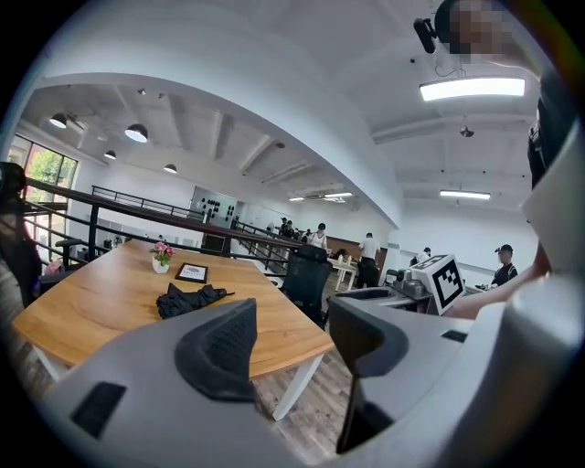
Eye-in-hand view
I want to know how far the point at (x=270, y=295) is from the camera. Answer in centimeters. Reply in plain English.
Roughly 69.5cm from the viewpoint.
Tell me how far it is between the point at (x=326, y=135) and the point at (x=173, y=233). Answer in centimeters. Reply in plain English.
I get 551.8cm.
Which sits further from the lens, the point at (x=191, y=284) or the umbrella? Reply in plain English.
The point at (x=191, y=284).
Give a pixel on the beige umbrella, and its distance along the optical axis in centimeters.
The camera can't see the beige umbrella from here.
